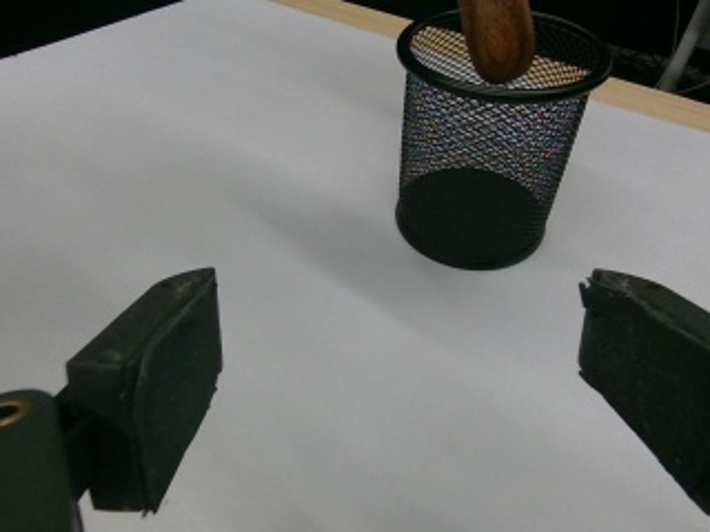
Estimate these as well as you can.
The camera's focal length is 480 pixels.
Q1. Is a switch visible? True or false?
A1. False.

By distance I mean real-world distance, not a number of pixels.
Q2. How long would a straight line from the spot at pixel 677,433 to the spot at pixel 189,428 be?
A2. 7.7 cm.

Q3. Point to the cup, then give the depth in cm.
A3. 489,167, 20.4 cm

